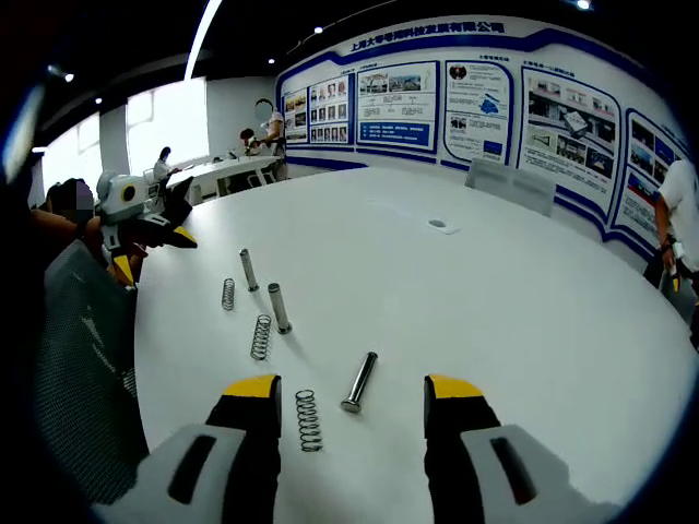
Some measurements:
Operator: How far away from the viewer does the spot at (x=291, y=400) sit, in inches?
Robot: about 6.6 inches
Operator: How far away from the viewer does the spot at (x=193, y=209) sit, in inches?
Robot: about 25.5 inches
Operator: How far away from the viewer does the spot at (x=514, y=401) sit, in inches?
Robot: about 5.9 inches
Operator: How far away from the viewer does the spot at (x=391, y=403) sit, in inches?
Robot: about 6.6 inches
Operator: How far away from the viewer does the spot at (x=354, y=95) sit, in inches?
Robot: about 92.7 inches
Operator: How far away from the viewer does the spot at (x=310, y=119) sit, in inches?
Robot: about 123.5 inches
